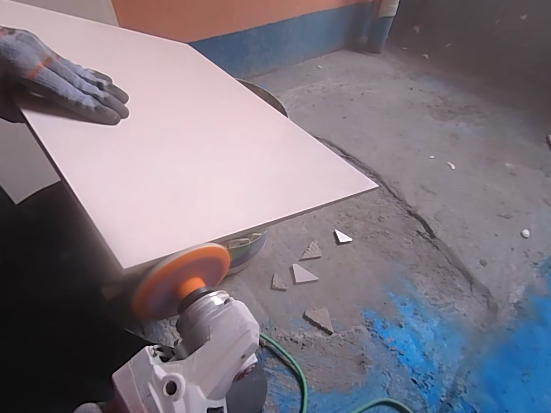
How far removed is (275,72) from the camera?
4.452 feet

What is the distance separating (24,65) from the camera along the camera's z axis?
0.260 m

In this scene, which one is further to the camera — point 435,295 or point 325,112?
point 325,112

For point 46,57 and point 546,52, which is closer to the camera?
point 46,57

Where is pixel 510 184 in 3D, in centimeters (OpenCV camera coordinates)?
(76.6, -7.2, 100.9)

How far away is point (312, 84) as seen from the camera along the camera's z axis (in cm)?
133.7

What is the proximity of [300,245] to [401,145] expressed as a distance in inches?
22.67

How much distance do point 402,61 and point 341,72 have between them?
0.324 metres

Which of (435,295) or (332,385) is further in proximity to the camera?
(435,295)

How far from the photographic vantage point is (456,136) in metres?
1.159

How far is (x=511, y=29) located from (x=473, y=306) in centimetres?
141.1

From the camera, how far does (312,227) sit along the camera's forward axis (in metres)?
0.868

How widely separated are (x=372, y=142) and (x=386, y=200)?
270 millimetres

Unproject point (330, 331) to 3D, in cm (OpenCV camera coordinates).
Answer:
(12.3, 28.1, 69.3)

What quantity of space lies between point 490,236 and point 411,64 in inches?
38.25

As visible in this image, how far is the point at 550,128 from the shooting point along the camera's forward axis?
117.4cm

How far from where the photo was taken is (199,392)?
0.177 m

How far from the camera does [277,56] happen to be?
1.338m

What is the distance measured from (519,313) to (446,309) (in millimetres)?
159

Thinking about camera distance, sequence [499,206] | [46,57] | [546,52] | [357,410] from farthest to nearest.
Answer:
[546,52], [499,206], [357,410], [46,57]

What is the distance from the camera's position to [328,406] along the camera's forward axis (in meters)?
0.592

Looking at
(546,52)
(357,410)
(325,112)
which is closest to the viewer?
(357,410)

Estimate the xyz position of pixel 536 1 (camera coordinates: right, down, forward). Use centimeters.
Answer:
(116.6, -92.0, 138.8)
